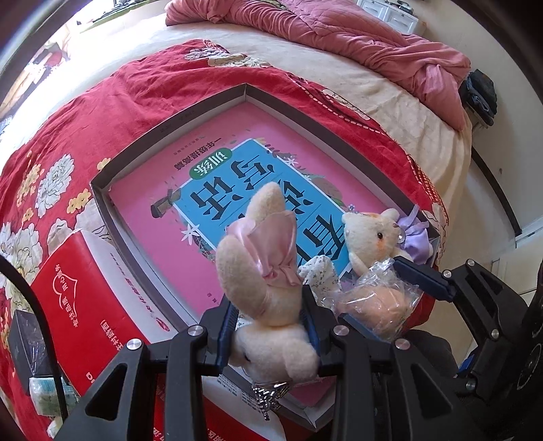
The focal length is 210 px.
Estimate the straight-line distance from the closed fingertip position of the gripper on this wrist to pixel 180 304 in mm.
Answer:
77

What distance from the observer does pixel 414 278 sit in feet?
0.417

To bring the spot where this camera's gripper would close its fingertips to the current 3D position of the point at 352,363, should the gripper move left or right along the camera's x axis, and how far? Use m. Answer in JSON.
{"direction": "right", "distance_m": 0.029}

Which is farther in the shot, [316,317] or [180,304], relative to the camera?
[180,304]

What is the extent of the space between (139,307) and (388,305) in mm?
157

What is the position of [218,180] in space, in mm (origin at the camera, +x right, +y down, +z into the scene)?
(-49, -55, 193)

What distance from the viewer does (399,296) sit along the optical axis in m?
0.125

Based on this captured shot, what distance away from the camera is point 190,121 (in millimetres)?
204

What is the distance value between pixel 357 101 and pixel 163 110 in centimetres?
31.0

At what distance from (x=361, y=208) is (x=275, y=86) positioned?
22.2cm

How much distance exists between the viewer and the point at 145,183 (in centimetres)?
18.0

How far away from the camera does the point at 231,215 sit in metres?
0.182

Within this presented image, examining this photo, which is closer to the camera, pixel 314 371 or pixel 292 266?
pixel 314 371

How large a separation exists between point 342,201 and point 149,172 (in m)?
0.204

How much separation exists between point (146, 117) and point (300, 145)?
0.716 feet

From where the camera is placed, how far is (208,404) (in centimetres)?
7.1

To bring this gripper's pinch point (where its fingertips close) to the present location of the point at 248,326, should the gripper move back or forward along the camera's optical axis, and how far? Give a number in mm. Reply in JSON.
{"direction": "back", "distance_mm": 47}

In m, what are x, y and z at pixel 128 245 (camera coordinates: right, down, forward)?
(-0.123, 0.007, 0.153)

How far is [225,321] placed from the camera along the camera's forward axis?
0.085 metres

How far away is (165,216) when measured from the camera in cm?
17.4

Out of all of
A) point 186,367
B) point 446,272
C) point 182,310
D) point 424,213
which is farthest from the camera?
point 424,213

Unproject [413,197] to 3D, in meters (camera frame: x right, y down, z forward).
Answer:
(0.181, -0.050, 0.213)

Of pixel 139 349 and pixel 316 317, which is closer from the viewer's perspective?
pixel 139 349

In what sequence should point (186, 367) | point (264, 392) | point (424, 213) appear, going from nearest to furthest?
point (186, 367), point (264, 392), point (424, 213)

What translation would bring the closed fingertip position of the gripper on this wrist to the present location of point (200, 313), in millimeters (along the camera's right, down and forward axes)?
(-55, 26, 22)

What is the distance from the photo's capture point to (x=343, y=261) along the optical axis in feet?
0.591

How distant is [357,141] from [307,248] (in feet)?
0.542
